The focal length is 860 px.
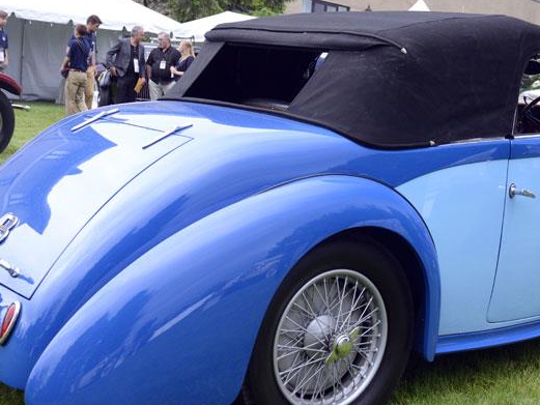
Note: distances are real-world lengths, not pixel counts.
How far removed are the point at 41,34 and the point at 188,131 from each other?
2124cm

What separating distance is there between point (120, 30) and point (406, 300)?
66.4ft

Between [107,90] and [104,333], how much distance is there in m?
12.8

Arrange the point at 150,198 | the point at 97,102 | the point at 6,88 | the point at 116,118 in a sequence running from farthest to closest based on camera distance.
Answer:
the point at 97,102
the point at 6,88
the point at 116,118
the point at 150,198

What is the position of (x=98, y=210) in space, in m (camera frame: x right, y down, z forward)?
(-0.58, 0.03, 3.02)

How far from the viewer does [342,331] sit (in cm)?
325

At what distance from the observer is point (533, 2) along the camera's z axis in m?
45.5

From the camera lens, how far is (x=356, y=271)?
3.20 metres

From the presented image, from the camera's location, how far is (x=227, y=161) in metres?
3.09

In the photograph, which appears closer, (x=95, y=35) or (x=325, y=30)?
(x=325, y=30)

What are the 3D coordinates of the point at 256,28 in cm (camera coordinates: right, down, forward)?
(-7, -86, 423)

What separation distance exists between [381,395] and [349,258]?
0.62 m

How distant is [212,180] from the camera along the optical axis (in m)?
3.04

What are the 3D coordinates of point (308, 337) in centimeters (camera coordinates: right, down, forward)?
(14, 49, 319)

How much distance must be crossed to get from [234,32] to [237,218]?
1.58m

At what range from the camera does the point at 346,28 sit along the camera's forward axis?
3700mm

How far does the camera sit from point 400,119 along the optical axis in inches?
134

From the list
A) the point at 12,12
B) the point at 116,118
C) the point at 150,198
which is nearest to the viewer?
the point at 150,198

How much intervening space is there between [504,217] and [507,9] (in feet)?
138

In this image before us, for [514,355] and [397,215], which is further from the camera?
[514,355]

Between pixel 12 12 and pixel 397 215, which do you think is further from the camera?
pixel 12 12

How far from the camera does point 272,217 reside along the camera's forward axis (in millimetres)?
2975

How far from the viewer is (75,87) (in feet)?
45.2
